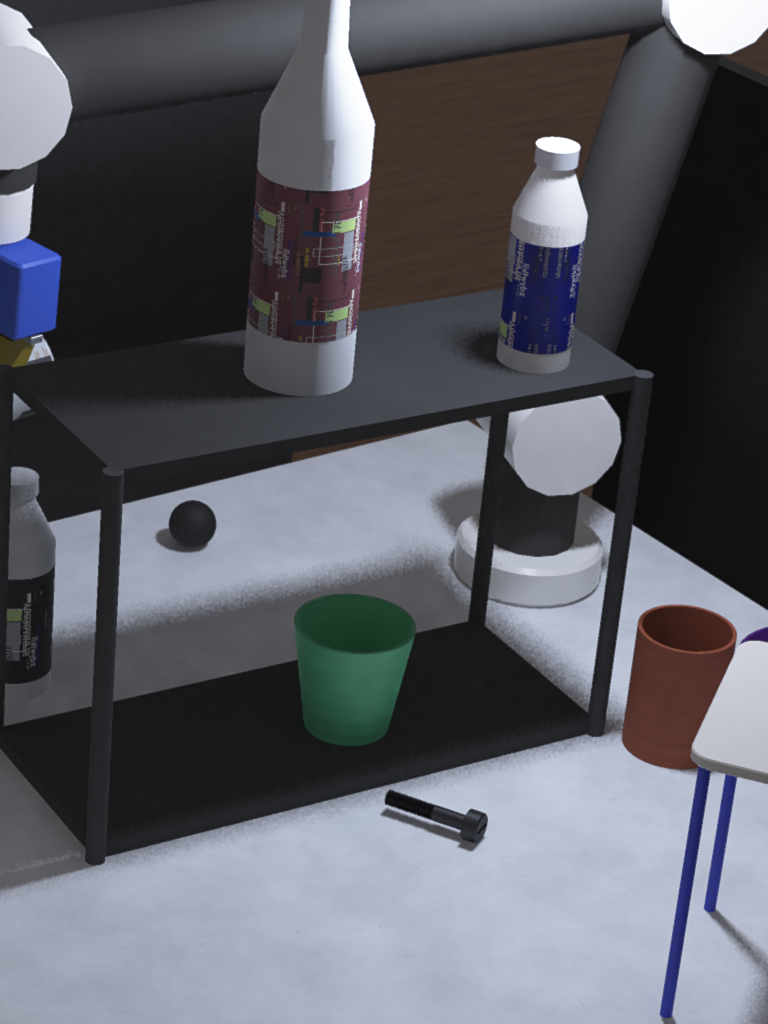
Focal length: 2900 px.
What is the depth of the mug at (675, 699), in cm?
220.6
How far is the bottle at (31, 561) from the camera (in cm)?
227.7
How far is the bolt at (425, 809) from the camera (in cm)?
212.7
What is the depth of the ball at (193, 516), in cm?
240.6
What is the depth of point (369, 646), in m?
2.177
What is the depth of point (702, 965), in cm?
195.2
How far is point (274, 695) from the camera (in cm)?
219.7
